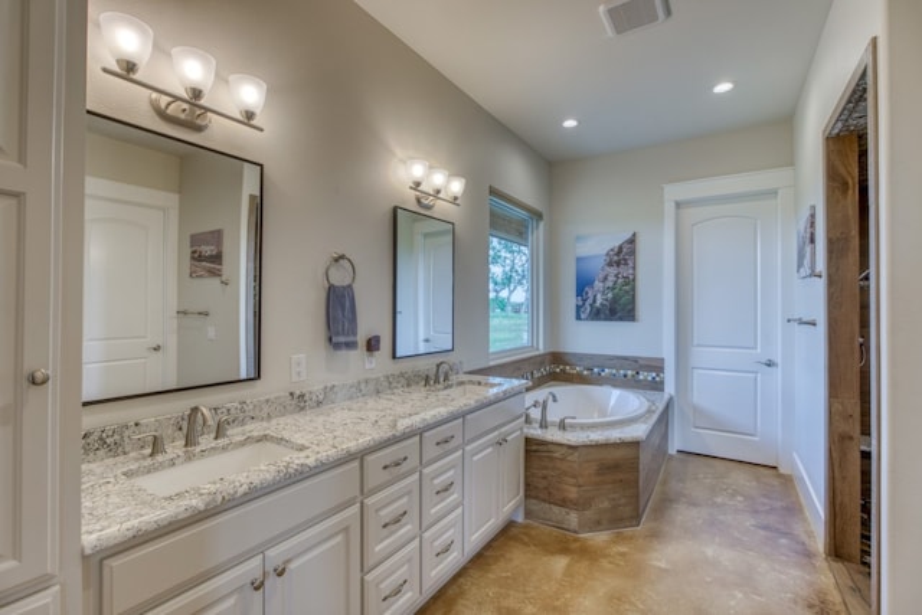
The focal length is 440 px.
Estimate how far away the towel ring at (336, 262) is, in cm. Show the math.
Edge pixels: (339, 252), (339, 284)
Physical span ≈ 15.2 cm
Apparent span = 284 - 252 = 32 px
Distance from the camera = focal length · physical span / apparent span = 440 · 15.2 / 32 = 209.0 cm
